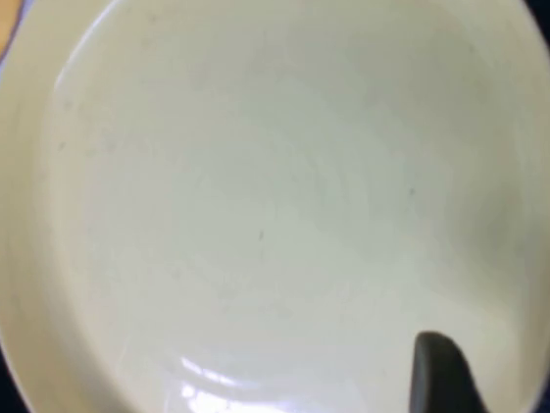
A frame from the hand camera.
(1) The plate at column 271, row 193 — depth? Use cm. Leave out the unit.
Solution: 17.9
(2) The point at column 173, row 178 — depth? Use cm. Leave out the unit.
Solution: 19.7
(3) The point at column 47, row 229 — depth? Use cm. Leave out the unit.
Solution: 22.1
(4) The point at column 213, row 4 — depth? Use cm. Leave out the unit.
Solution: 18.5
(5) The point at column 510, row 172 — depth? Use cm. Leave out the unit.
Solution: 14.6
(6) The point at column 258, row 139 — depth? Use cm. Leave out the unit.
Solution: 18.1
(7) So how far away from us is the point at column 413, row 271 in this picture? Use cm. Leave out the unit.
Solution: 15.7
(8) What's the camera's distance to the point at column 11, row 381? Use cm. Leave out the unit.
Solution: 23.4
